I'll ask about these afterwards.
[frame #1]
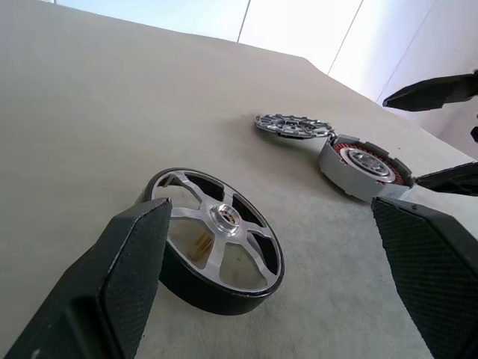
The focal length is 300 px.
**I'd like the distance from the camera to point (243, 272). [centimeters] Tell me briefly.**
Its depth is about 15.8 cm.

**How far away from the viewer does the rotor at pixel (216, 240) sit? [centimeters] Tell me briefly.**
13.2 cm or so.

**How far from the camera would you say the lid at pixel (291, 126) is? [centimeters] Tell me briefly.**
31.8 cm or so.

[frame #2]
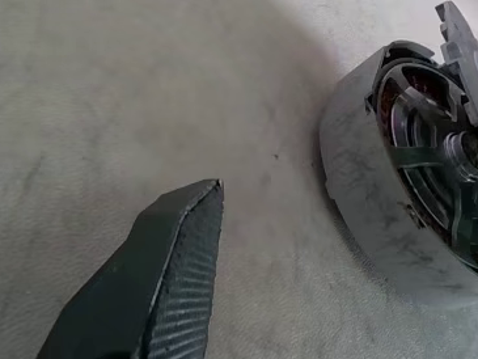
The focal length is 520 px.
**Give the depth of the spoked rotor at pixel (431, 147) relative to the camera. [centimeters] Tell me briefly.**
I'd say 14.7 cm.

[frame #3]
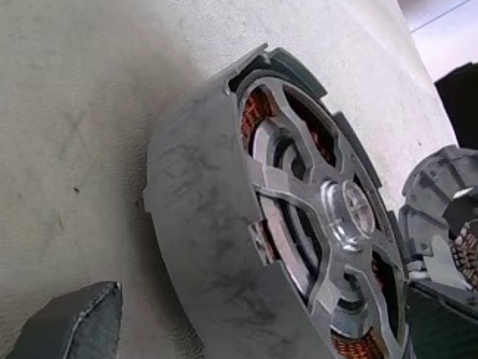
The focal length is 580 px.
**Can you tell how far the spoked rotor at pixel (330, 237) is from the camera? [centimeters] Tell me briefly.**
Estimated at 12.8 cm.

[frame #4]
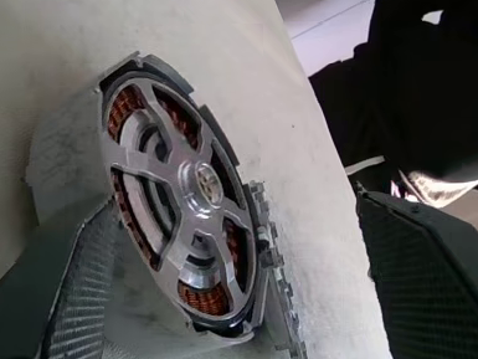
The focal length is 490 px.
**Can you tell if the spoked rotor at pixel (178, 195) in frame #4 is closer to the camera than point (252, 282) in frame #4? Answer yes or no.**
Yes.

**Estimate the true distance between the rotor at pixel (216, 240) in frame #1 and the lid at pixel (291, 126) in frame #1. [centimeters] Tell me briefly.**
The distance is about 21.6 cm.

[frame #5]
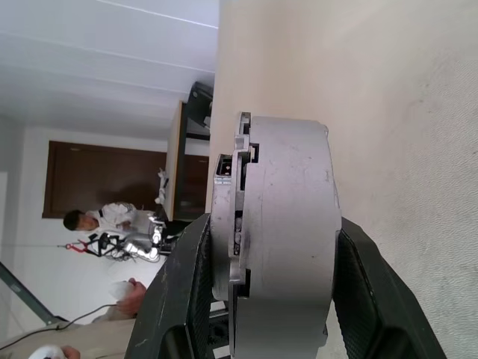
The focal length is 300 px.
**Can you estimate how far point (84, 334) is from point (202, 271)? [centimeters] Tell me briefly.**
roughly 93.9 cm

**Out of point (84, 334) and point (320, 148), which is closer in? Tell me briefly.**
Point (320, 148) is in front.

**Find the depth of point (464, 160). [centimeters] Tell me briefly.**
Approximately 14.2 cm.

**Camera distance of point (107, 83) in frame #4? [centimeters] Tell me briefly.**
Point (107, 83) in frame #4 sits about 12.6 cm away.

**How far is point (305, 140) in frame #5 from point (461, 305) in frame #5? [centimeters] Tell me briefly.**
Straight line: 11.8 cm.

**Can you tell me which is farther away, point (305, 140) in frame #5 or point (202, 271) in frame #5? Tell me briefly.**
Point (305, 140) in frame #5.

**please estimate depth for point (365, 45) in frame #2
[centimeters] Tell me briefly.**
Approximately 22.5 cm.

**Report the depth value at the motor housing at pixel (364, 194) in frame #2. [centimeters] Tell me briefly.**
About 14.2 cm from the camera.

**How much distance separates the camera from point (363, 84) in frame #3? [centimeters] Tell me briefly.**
It's about 32.0 cm away.

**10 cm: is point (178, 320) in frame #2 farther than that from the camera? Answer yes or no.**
No.

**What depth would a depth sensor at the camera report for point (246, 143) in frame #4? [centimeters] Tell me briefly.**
30.0 cm, roughly.

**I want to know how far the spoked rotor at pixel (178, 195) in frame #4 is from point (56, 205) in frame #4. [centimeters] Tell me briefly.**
3.5 cm or so.

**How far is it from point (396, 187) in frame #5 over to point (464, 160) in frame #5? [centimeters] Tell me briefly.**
I'd say 4.2 cm.

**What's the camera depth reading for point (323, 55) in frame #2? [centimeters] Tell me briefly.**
Looks like 19.0 cm.

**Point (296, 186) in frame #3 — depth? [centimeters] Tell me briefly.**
Close to 13.1 cm.

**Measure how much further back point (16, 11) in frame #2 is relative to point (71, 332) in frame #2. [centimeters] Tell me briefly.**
Close to 3.7 cm.

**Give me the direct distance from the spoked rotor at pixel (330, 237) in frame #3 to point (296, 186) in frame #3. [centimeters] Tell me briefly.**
Close to 1.4 cm.

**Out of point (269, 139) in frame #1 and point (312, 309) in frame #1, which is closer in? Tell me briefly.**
Point (312, 309) in frame #1, by the look of it.

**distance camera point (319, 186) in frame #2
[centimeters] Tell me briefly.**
15.0 cm from the camera.

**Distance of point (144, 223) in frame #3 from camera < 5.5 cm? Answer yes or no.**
No.

